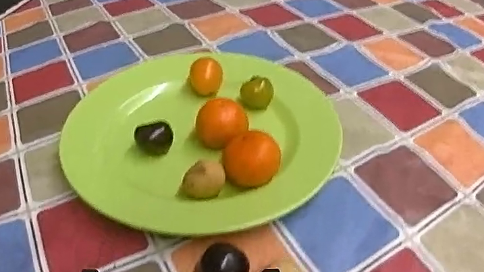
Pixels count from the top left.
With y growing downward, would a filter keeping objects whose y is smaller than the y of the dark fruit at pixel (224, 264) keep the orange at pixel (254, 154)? yes
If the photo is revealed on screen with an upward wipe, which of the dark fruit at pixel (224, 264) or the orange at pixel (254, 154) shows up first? the dark fruit
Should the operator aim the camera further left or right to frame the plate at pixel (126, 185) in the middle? left
